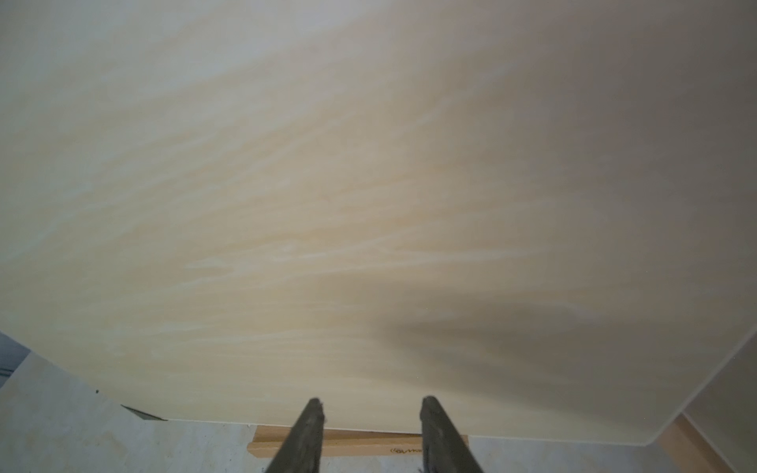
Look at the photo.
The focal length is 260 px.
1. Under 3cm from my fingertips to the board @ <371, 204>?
No.
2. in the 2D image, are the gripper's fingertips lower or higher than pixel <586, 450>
Higher.
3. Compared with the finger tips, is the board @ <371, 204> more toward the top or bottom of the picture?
Top.
